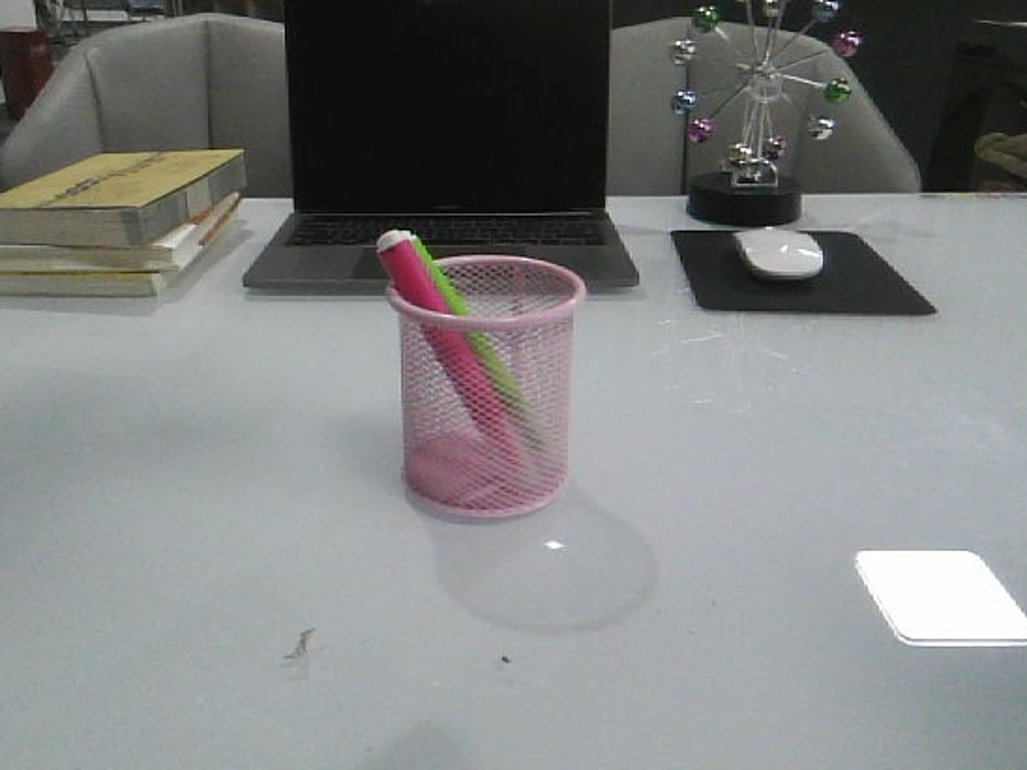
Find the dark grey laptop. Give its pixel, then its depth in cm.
(476, 118), 86.6 cm
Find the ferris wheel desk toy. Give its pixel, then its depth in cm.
(748, 188), 87.8 cm
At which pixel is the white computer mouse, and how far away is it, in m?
(778, 253), 0.705 m
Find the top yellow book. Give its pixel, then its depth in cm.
(124, 207), 68.0 cm
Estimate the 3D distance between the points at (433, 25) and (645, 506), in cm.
58.3
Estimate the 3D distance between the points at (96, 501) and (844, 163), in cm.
89.7
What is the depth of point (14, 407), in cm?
53.4
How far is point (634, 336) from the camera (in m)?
0.632
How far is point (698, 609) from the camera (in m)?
0.366
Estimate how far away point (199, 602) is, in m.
0.373
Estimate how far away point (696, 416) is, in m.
0.516
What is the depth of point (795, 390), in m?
0.551
